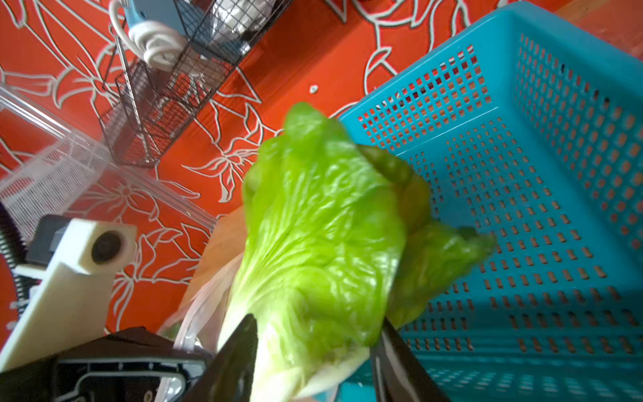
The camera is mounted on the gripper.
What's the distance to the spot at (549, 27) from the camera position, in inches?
7.7 inches

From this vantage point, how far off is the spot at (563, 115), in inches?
8.0 inches

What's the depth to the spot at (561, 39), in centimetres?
18.1 centimetres

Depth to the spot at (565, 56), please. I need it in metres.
0.180 metres

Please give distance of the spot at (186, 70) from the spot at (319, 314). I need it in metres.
0.357 metres

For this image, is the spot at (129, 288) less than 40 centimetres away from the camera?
no

